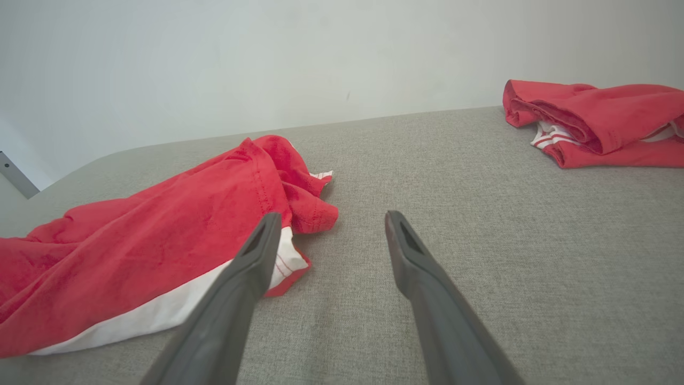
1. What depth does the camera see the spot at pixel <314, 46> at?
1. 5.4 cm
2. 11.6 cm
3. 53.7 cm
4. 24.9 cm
3
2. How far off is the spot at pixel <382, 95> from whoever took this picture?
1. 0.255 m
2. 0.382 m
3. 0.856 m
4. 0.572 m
4
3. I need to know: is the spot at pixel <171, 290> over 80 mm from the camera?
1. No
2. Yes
2
